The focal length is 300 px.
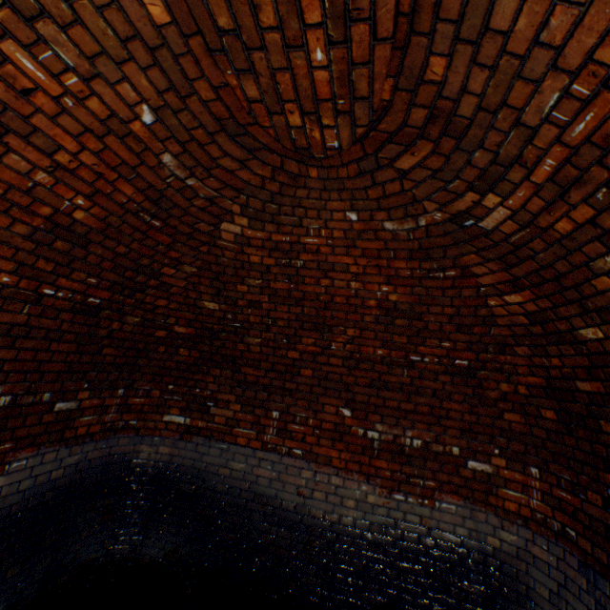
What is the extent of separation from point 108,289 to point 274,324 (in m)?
1.66

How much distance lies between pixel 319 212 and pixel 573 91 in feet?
5.52

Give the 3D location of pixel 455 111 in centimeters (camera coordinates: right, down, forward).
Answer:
(75, -97, 152)

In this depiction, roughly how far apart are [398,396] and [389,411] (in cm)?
20

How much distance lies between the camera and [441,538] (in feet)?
10.1

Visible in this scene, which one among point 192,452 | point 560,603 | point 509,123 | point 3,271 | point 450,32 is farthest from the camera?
point 192,452

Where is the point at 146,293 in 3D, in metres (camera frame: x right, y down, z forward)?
(-1.65, -0.12, 3.17)

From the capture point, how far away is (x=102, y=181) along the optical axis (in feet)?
6.70

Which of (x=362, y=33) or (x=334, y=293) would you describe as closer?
(x=362, y=33)

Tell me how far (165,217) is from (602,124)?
8.93 feet

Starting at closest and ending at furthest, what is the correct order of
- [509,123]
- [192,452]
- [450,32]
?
[450,32]
[509,123]
[192,452]

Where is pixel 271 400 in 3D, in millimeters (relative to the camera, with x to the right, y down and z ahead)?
(-402, 1137, 3621)

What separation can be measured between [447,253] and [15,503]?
4189mm

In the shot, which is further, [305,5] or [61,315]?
[61,315]

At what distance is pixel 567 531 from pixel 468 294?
82.0 inches

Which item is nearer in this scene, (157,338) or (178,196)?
(178,196)

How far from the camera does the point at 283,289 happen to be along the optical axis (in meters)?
3.29

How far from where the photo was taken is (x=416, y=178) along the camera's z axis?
2.05m

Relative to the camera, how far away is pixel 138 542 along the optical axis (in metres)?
3.56

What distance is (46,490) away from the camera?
282 centimetres

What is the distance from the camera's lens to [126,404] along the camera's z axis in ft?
11.6

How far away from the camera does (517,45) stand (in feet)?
3.78

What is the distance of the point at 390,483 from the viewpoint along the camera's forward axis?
128 inches
